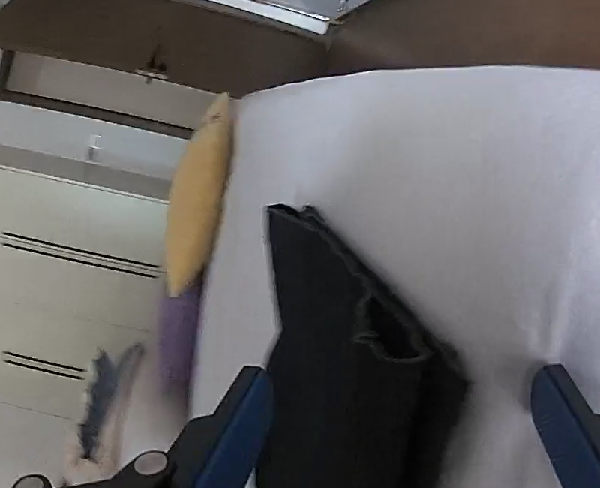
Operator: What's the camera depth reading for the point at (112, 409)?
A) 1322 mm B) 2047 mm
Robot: A) 1322 mm
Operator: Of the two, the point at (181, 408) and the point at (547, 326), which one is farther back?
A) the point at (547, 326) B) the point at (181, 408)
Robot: B) the point at (181, 408)
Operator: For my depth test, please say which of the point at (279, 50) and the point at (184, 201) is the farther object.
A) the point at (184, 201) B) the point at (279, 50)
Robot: B) the point at (279, 50)
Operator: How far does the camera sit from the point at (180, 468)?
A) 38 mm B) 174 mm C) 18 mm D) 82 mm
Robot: D) 82 mm
